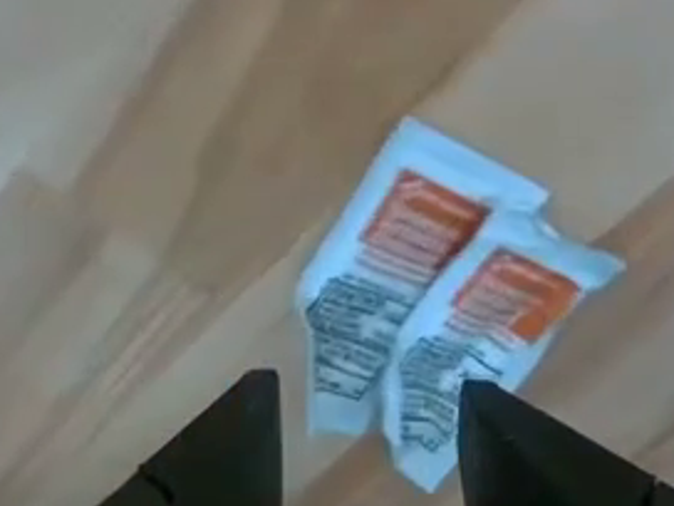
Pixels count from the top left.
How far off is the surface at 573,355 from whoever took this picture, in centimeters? approx. 18.2 cm
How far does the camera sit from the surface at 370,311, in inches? approx. 6.1 in
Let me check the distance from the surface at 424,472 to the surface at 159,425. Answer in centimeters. approx. 6.1 cm
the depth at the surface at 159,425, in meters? approx. 0.176 m
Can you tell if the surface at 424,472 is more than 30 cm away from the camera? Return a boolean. false
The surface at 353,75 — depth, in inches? approx. 5.4 in
